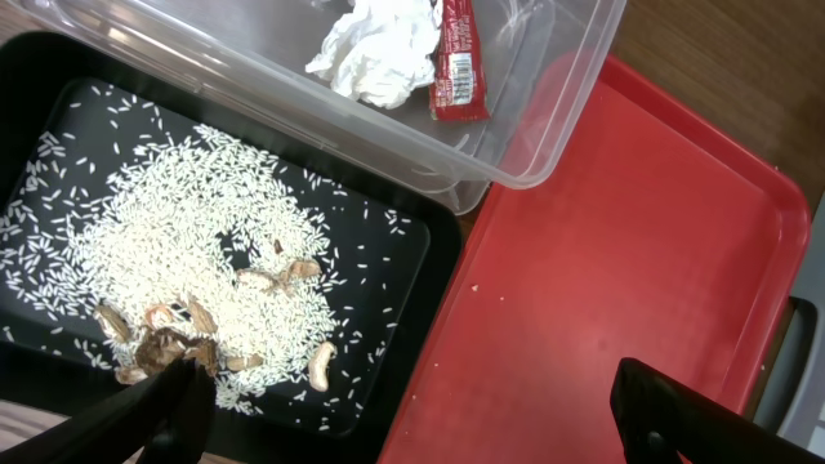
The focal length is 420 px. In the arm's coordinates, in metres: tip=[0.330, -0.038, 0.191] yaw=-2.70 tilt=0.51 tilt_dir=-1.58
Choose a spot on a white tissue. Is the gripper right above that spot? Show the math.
White tissue: at (374, 62)
Spot straight below the gripper: (341, 282)
Gap right in the picture ≈ 0.016 m
Gap up in the picture ≈ 0.141 m
Picture right, in the arm's axes = (cos(yaw), sin(yaw)) = (cos(-2.70), sin(-2.70)) = (-0.904, -0.427)
Picture up, in the arm's axes = (-sin(yaw), cos(yaw)) = (0.427, -0.904)
Move = gap right × picture right + gap up × picture up = 0.016 × (-0.904, -0.427) + 0.141 × (0.427, -0.904) = (0.046, -0.134) m
Goal = tip + move = (0.330, -0.038) + (0.046, -0.134) = (0.376, -0.172) m
Length of the move = √(0.046² + (-0.134)²) = 0.142 m
Lined up (within 0.02 m)? 0.142 ≥ 0.02, so no
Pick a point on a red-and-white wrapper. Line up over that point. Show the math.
Red-and-white wrapper: at (459, 88)
Spot straight below the gripper: (341, 282)
Gap right in the picture ≈ 0.074 m
Gap up in the picture ≈ 0.132 m
Picture right, in the arm's axes = (cos(yaw), sin(yaw)) = (cos(-2.70), sin(-2.70)) = (-0.904, -0.427)
Picture up, in the arm's axes = (-sin(yaw), cos(yaw)) = (0.427, -0.904)
Move = gap right × picture right + gap up × picture up = 0.074 × (-0.904, -0.427) + 0.132 × (0.427, -0.904) = (-0.011, -0.151) m
Goal = tip + move = (0.330, -0.038) + (-0.011, -0.151) = (0.319, -0.189) m
Length of the move = √((-0.011)² + (-0.151)²) = 0.151 m
Already lined up (within 0.02 m)? 0.151 ≥ 0.02, so no
